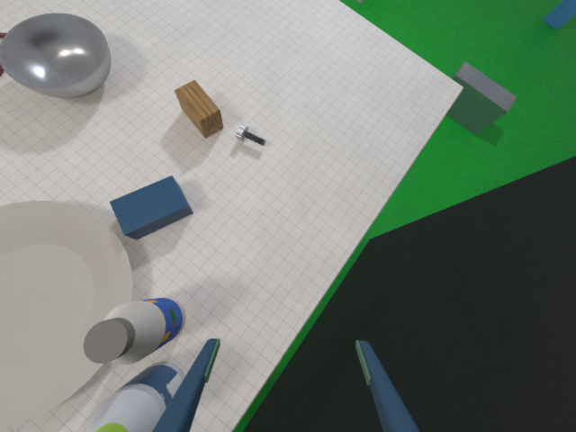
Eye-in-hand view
Query: How far into the scene is the plate seen at (52, 301), counting from the camera?
Options: 29.3 cm | 49.5 cm
Result: 29.3 cm
Query: Taking depth into account, what's the distance between the bolt seen at (248, 136) and pixel (151, 412)?
Options: 33.1 cm | 12.2 cm | 20.1 cm
Result: 33.1 cm
Query: If I'm looking through this camera, how far away is the bowl seen at (57, 55)?
Options: 6.5 cm | 37.2 cm | 11.6 cm | 20.8 cm
Result: 37.2 cm
Query: Out of the bottle seen at (134, 330) and the block seen at (150, 208), which is closer in?
Options: the bottle | the block
Result: the bottle
Query: Checking: how far is pixel (534, 58) from my camera right now?
Options: 1152.9 cm | 621.1 cm | 334.6 cm | 180.3 cm
Result: 180.3 cm
Query: Looking at this photo, is pixel (449, 7) farther from the camera than pixel (73, 128)?
Options: Yes | No
Result: Yes
Query: Could you figure out which of pixel (40, 113) and pixel (418, 16) is farther away?
Options: pixel (418, 16) | pixel (40, 113)
Result: pixel (418, 16)
